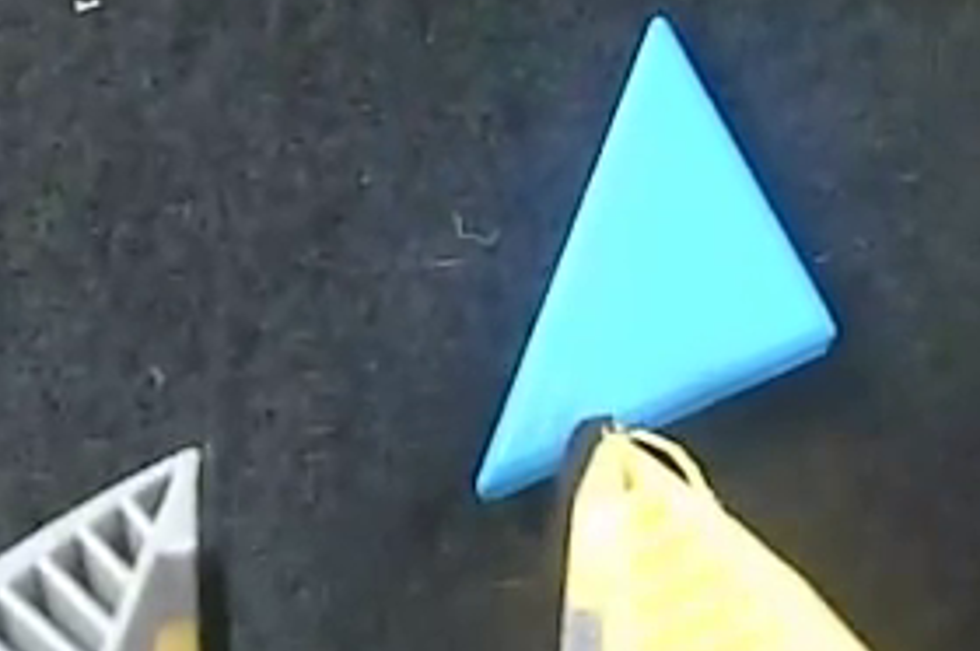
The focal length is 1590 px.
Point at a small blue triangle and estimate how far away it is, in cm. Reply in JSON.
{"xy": [670, 278], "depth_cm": 14.0}
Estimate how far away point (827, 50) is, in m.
0.148
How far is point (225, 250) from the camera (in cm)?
15.8
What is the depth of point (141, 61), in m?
0.165
